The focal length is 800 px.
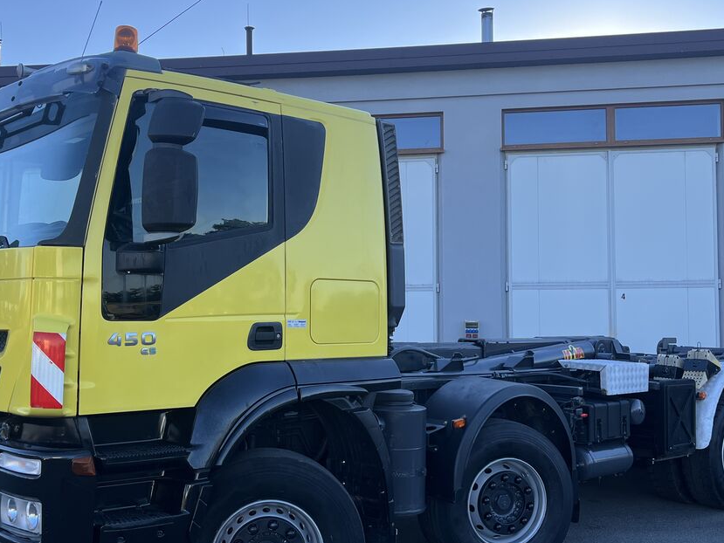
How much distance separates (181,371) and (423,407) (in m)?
1.57

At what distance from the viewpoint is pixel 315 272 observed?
14.1 feet

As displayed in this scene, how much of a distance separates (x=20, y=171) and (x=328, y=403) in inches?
77.6

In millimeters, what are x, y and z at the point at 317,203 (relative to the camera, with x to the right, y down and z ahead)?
(-244, -369, 4369)

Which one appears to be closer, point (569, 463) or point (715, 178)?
point (569, 463)

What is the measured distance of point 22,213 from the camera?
3872mm

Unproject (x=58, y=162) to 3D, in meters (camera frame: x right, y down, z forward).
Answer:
(-1.45, -0.52, 3.81)

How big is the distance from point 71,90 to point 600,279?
9.24 meters

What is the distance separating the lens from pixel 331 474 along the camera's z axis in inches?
165

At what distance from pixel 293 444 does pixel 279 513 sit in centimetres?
59

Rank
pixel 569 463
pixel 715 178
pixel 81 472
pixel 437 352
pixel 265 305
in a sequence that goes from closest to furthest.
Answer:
1. pixel 81 472
2. pixel 265 305
3. pixel 569 463
4. pixel 437 352
5. pixel 715 178

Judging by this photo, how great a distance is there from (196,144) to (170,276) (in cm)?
69

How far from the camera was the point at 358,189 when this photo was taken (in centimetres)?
461

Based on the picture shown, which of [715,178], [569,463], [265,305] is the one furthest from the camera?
[715,178]

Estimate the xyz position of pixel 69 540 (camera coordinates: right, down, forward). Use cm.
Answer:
(-124, 114, 337)

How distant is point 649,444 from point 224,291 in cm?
414

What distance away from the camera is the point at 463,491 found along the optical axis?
4.77 m

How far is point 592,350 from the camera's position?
721 cm

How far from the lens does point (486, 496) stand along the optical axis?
4.96 metres

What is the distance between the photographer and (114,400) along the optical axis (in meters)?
3.55

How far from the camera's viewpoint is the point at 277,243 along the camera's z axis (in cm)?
416

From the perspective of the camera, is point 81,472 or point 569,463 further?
point 569,463

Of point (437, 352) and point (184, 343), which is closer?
point (184, 343)
